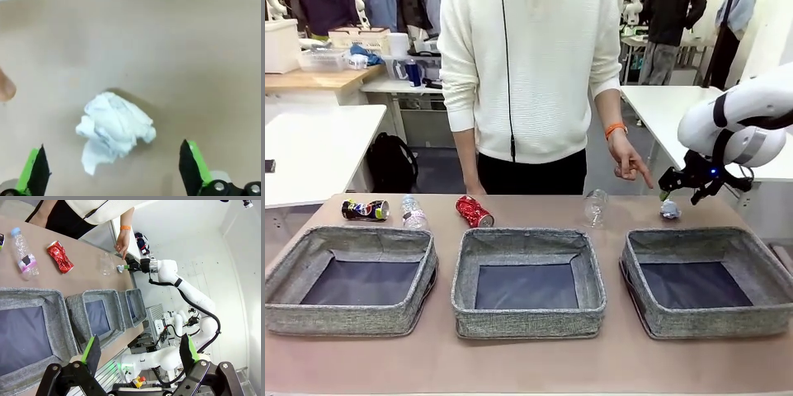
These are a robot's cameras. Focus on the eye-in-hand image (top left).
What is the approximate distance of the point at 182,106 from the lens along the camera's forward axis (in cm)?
19.2

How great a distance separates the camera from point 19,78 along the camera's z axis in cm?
19.7

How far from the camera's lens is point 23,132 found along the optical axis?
8.15 inches

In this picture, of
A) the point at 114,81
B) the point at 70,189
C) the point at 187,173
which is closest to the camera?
the point at 187,173

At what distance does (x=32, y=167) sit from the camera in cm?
11.3

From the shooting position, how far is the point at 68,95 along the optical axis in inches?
7.75

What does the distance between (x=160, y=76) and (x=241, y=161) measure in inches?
4.19

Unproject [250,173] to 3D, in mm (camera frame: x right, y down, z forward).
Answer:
(112, 70, 200)

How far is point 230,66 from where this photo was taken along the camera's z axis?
183 millimetres

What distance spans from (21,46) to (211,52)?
0.520 feet

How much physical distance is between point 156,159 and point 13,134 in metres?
0.133

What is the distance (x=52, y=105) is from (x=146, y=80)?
0.082 meters

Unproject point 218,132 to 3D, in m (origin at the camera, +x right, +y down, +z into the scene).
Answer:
(0.074, 0.029, 0.194)

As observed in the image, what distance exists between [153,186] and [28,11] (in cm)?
18.7

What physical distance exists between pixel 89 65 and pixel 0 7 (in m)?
0.099

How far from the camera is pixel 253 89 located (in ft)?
0.608

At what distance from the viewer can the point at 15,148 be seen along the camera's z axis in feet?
0.694

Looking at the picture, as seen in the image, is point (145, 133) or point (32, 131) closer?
point (145, 133)

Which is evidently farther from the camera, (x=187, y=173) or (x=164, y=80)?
(x=164, y=80)

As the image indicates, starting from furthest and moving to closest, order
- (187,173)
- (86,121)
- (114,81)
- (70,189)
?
(70,189) > (114,81) > (86,121) > (187,173)

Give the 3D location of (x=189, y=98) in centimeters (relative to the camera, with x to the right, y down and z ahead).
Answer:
(4.7, 0.0, 19.0)

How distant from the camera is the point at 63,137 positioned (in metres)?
0.205
